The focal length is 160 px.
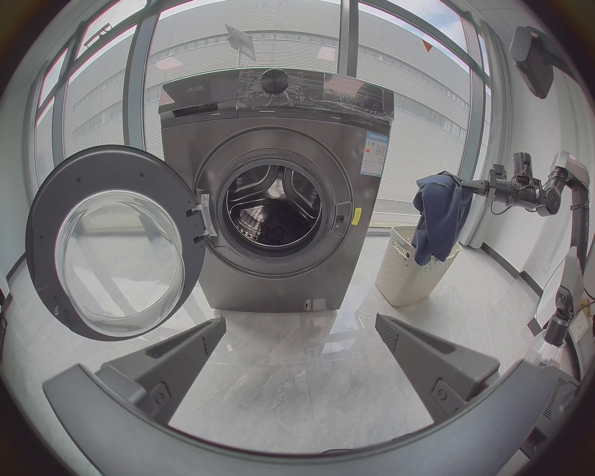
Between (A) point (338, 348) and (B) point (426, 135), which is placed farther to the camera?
(B) point (426, 135)

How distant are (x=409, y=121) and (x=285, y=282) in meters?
1.49

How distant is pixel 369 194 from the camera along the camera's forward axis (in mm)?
415

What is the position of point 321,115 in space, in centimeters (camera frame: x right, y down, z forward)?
(5.5, -27.3, 30.4)

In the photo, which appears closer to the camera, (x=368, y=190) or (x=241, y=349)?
(x=368, y=190)

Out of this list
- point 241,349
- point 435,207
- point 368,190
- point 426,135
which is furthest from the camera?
point 426,135

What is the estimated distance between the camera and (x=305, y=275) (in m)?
0.55

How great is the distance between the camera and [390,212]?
1.36 m

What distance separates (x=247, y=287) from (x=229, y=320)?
0.702 ft

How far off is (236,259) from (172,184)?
11.77 inches

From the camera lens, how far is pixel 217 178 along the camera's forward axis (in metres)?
0.37

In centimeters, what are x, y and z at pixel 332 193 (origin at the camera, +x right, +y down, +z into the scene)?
(9.5, -11.9, 42.1)

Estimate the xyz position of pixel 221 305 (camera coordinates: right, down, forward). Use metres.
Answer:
(-0.325, 0.290, 0.621)

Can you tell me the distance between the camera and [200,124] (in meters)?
0.29

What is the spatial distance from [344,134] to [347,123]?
0.089ft

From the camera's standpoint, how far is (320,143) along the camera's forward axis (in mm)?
344

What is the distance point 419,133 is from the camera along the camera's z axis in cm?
99.4

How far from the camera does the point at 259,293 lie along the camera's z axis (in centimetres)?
59.0

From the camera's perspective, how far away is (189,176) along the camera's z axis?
355 millimetres

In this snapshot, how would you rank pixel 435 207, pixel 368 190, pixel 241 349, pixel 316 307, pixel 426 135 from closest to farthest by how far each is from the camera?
pixel 435 207
pixel 368 190
pixel 241 349
pixel 316 307
pixel 426 135

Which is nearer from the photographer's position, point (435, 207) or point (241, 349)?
point (435, 207)

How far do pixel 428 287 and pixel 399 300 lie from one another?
0.19m

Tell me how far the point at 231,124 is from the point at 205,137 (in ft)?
0.23
